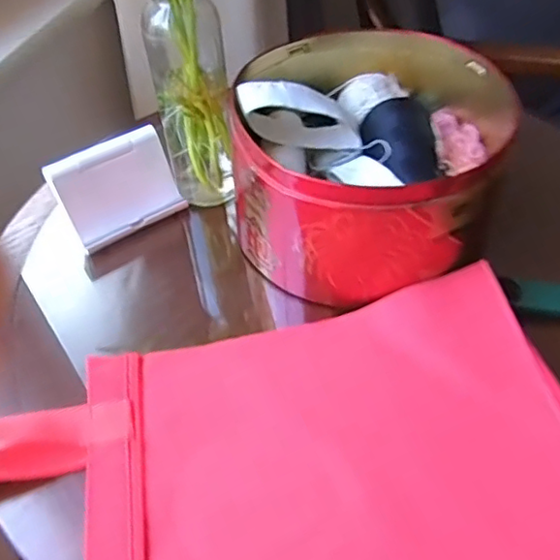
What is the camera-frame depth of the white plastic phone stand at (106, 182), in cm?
49.1
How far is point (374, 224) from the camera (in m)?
0.405
